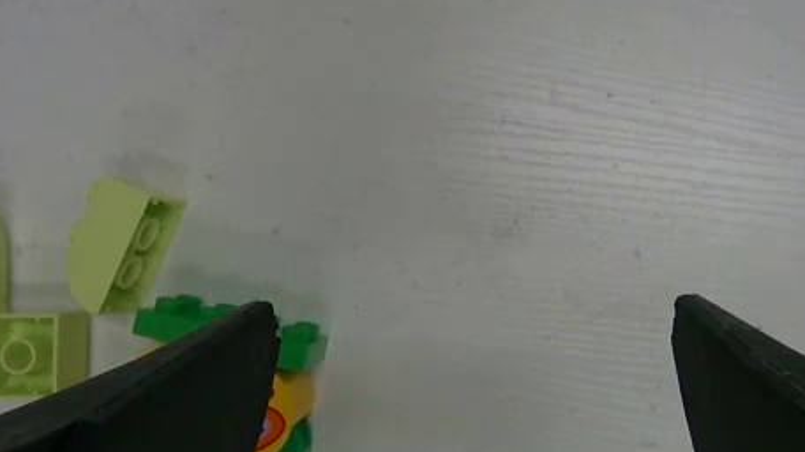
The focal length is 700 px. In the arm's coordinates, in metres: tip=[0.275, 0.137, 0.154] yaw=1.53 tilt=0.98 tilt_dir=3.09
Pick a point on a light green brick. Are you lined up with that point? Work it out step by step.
Light green brick: at (25, 352)
Going straight down, the gripper lands at: (484, 308)
Gap right in the image ~ -0.172 m
Gap up in the image ~ -0.014 m
Image right, in the arm's axes = (cos(yaw), sin(yaw)) = (cos(1.53), sin(1.53)) = (0.041, 0.999)
Image up, in the arm's axes = (-sin(yaw), cos(yaw)) = (-0.999, 0.041)
Move = gap right * image right + gap up * image up = -0.172 * (0.041, 0.999) + (-0.014) * (-0.999, 0.041) = (0.007, -0.172) m
Goal = tip + move = (0.275, 0.137) + (0.007, -0.172) = (0.282, -0.035) m
Length of the move = sqrt(0.007**2 + (-0.172)**2) = 0.172 m
Lined up (within 0.02 m)? 0.172 >= 0.02, so no
